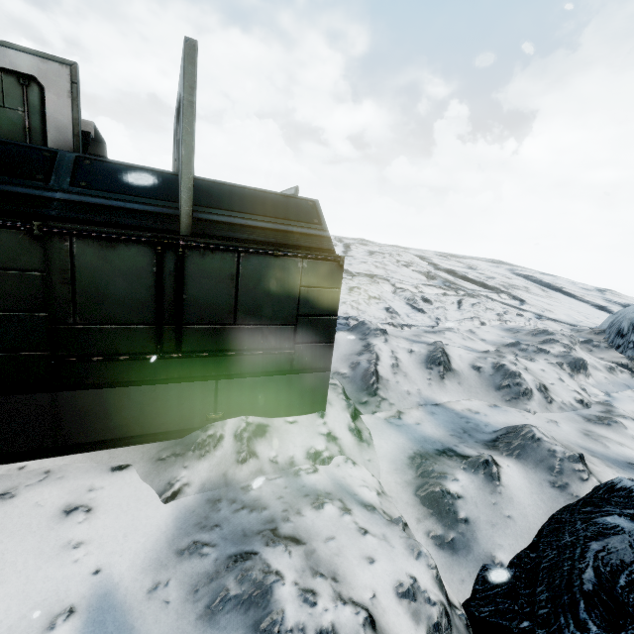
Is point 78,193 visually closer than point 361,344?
Yes

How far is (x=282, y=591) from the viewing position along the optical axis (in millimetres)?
2469

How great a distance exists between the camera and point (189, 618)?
100.0 inches

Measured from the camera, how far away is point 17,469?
150 inches

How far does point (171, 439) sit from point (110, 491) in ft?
2.77

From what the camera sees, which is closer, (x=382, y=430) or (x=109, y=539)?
(x=109, y=539)

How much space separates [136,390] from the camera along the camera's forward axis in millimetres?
3982

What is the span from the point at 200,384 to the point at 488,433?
5.04 meters

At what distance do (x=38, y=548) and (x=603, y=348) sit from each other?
1716 centimetres

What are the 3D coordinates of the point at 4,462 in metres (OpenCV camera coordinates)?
(-3.51, 1.63, 3.56)

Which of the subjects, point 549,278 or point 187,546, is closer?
point 187,546

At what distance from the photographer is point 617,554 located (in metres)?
2.97

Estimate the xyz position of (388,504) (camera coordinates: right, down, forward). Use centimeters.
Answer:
(94, 246, 415)

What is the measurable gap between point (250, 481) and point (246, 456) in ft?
1.09

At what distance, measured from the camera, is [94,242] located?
345 cm

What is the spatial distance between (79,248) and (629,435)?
988 centimetres

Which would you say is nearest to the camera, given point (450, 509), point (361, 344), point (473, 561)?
point (473, 561)

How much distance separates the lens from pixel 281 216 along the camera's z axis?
503 centimetres

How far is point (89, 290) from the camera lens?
353cm

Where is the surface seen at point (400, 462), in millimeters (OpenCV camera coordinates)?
(1297, 2248, 4910)

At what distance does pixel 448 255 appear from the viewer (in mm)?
39938

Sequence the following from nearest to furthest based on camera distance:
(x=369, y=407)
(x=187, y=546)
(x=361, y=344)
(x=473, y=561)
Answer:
(x=187, y=546) < (x=473, y=561) < (x=369, y=407) < (x=361, y=344)

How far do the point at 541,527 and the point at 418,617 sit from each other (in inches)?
90.0
